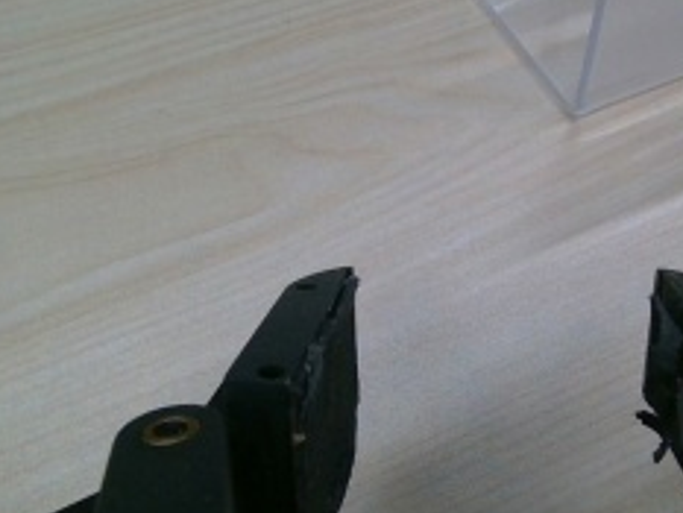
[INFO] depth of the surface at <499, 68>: 7.4 inches
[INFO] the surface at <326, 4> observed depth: 8.4 inches
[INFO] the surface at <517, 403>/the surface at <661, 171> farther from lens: the surface at <661, 171>
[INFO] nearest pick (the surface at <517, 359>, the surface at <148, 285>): the surface at <517, 359>
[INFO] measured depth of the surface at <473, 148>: 6.9 inches
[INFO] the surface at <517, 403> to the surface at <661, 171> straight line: 3.0 inches
